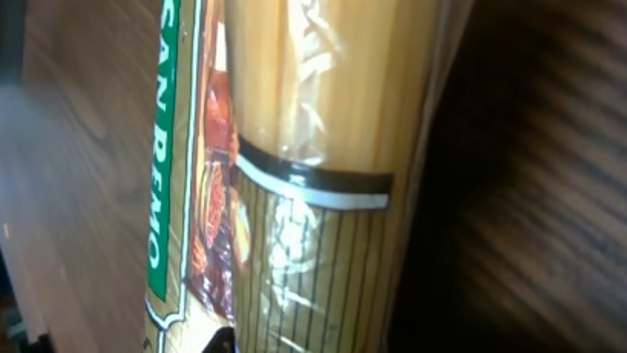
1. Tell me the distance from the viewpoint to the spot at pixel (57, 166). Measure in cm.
~28.0 centimeters
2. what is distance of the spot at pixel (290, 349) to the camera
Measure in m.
~0.064 meters
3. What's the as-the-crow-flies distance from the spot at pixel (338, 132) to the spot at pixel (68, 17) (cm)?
~24.2 centimeters
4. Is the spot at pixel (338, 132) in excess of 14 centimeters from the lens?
Nope
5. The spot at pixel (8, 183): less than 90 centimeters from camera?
Yep
